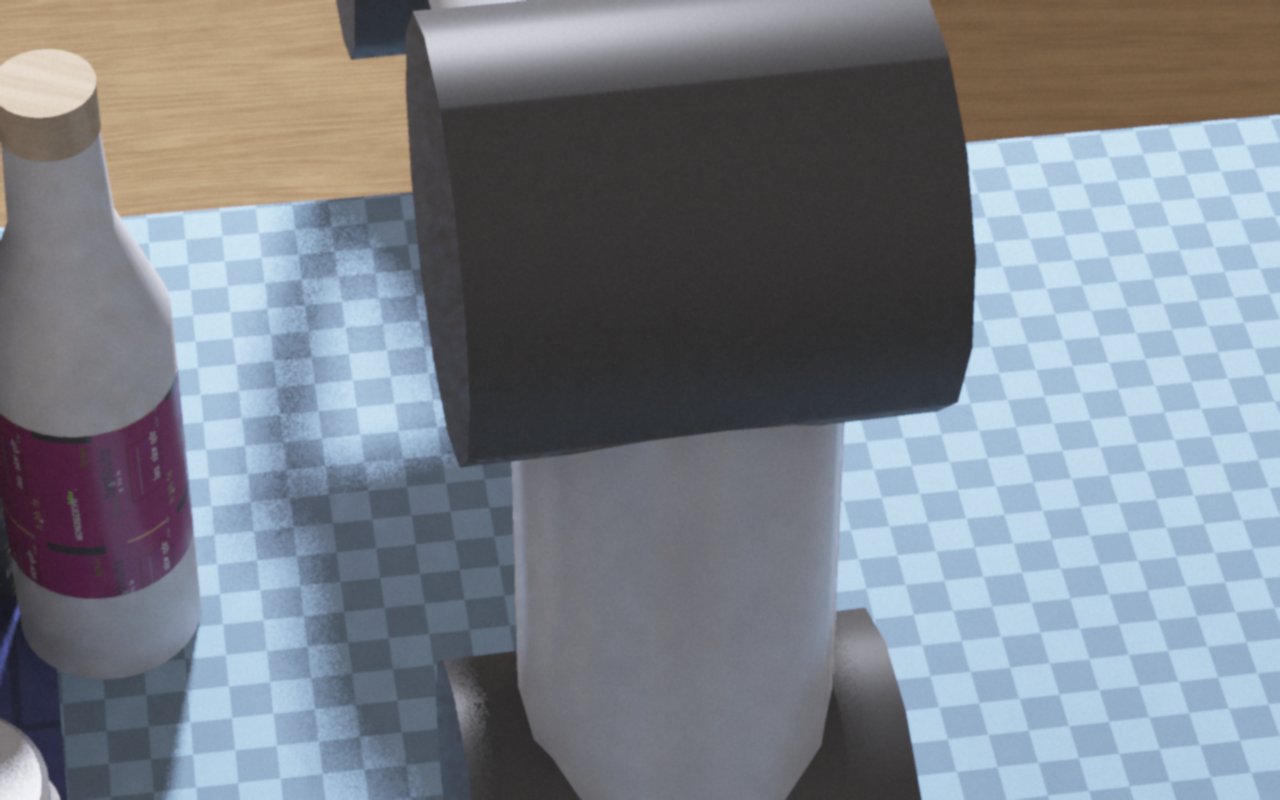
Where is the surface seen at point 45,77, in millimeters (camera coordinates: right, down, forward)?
(-171, -93, 1031)

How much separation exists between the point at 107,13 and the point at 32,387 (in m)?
1.610

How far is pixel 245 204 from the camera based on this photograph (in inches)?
98.68

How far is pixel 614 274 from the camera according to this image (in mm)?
789

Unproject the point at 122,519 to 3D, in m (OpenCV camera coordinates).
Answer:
(-0.162, 0.037, 1.122)

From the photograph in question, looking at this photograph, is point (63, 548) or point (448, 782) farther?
point (63, 548)

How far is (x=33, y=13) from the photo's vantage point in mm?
2647

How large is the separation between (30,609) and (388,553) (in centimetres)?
12.5

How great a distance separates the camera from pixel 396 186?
252.3cm

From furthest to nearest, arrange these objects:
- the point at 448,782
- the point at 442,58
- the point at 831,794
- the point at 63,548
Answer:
the point at 63,548 → the point at 448,782 → the point at 831,794 → the point at 442,58

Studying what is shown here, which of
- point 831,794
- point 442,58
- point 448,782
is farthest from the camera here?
point 448,782

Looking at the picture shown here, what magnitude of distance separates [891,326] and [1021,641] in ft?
1.329

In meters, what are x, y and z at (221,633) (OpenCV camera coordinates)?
(-0.139, 0.078, 1.188)

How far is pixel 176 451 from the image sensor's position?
1.126 metres

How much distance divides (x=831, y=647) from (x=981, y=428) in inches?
13.82

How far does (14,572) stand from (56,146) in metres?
0.191

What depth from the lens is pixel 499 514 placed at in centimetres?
122.9

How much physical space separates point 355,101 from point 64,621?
1459mm

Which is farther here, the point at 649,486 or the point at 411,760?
the point at 411,760

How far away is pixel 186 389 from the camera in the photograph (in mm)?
1267

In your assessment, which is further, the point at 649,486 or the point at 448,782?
the point at 448,782

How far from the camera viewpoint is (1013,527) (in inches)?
48.40

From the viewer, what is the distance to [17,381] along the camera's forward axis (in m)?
1.079
